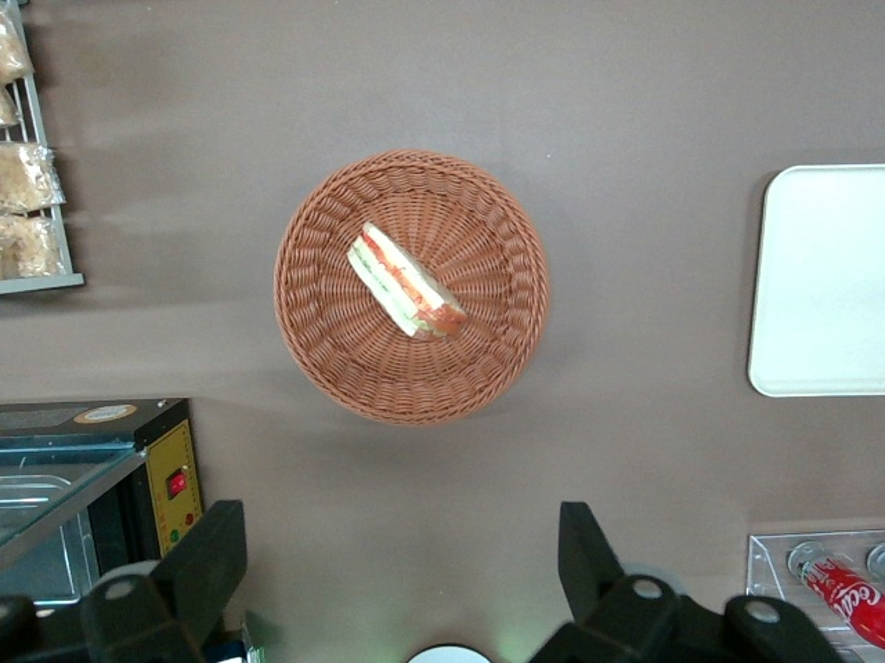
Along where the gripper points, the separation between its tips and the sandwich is 0.37m.
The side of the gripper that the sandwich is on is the left.
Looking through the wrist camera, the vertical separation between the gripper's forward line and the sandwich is 0.04m up.
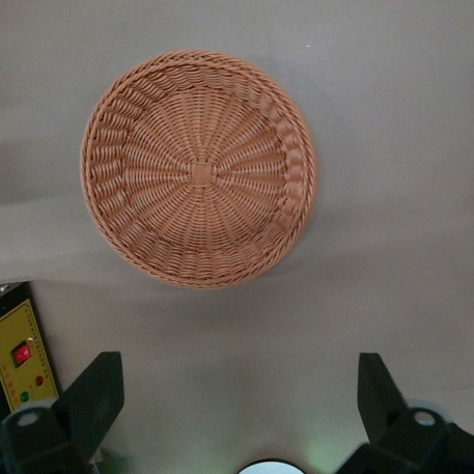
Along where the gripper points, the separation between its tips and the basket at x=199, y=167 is 0.39m.
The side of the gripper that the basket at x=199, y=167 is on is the left.
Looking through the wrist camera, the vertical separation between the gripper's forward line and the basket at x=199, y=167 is 0.07m up.
